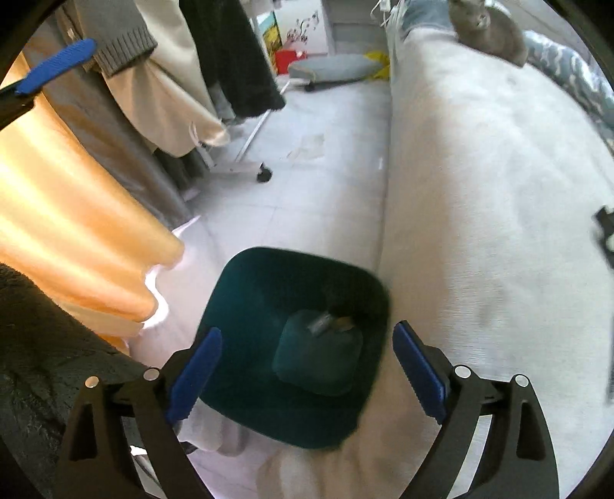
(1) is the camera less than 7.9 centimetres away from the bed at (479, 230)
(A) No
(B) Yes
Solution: A
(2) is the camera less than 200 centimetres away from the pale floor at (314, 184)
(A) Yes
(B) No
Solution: A
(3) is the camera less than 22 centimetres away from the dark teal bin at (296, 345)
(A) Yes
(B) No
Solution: B
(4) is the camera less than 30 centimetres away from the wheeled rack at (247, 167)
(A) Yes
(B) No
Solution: B
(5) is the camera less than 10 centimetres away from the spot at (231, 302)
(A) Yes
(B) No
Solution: B
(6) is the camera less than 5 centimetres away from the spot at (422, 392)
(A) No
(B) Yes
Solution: A
